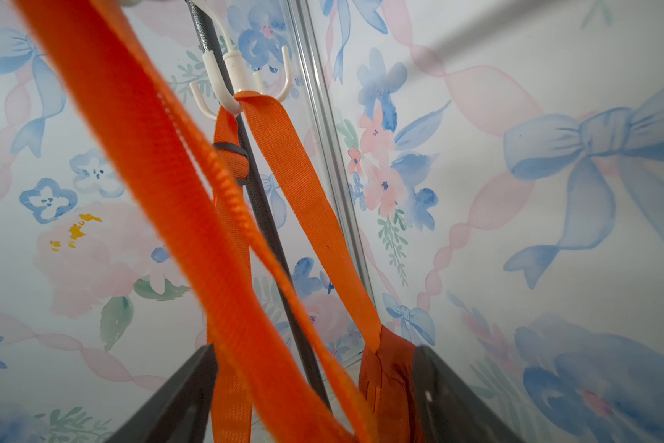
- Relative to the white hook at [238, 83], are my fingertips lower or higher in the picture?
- lower
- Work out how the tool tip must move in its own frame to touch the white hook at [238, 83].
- 0.066 meters to the left, 0.084 meters up, 0.163 meters forward
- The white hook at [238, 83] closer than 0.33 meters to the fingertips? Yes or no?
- yes
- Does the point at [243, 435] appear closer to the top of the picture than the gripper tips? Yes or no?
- no
